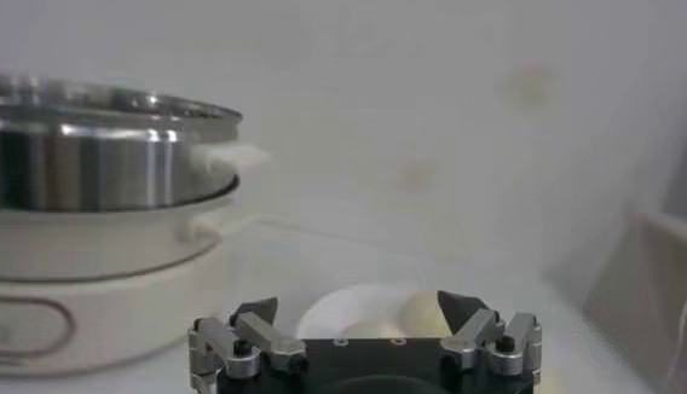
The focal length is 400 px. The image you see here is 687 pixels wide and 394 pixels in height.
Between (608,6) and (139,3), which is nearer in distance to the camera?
(608,6)

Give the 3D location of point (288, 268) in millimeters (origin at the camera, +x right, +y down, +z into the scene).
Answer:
(-85, 112, 615)

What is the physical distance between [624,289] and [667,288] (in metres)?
0.058

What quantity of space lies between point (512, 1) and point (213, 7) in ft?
1.654

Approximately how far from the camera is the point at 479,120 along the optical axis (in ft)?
2.221

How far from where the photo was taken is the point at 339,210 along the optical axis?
0.724 m

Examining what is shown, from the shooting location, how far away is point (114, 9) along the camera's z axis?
2.363 ft

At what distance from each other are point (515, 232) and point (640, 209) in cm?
20.3

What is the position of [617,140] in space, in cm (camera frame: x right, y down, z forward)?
(45.0, -9.2, 65.4)

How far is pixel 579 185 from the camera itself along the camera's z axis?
2.201 feet

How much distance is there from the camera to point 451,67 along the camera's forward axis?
67.2 cm

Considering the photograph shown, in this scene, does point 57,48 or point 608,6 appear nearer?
point 608,6

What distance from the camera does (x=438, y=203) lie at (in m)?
0.704

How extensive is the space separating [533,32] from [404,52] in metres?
0.208

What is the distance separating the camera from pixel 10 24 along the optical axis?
0.737 meters

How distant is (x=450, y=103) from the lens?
67.9 cm

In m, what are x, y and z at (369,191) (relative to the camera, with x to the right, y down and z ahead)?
(0.046, -0.009, 0.715)

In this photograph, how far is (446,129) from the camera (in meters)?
0.686

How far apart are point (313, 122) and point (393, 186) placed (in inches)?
7.17

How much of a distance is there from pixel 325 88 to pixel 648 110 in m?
0.529
